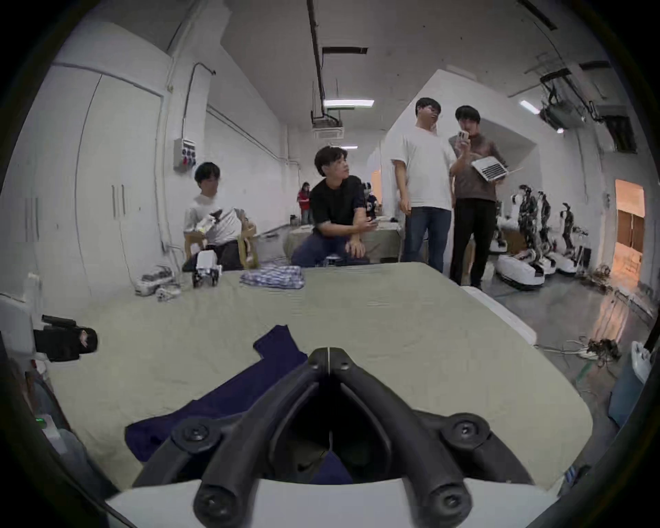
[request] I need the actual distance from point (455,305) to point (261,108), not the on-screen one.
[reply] Around 8.3 meters.
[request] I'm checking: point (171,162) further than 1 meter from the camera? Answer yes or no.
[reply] Yes.
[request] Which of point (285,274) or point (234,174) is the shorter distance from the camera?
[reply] Point (285,274).
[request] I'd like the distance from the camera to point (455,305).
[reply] Maybe 0.6 meters.
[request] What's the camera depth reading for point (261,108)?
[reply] 5.5 meters.
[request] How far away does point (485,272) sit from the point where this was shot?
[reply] About 1.9 meters from the camera.
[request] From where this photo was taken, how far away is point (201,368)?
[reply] Close to 0.4 meters.
